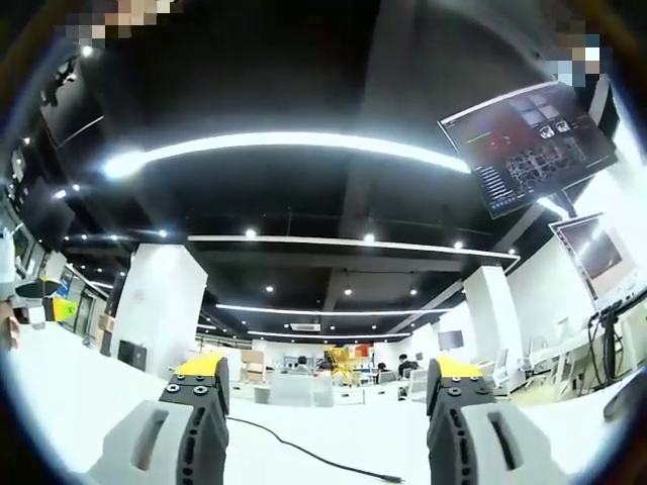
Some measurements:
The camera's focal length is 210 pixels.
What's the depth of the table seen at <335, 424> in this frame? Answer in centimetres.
The table seen at <335, 424> has a depth from the camera of 51.5 cm.

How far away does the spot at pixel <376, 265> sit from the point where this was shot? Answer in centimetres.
The camera is separated from the spot at pixel <376, 265> by 376.2 cm.

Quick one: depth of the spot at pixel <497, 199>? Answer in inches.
The distance from the camera to the spot at pixel <497, 199> is 15.5 in.

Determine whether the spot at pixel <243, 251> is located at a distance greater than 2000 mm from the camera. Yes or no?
Yes.

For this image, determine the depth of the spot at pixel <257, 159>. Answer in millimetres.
The spot at pixel <257, 159> has a depth from the camera of 2219 mm.

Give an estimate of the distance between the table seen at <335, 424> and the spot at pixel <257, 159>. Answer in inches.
The table seen at <335, 424> and the spot at pixel <257, 159> are 99.6 in apart.

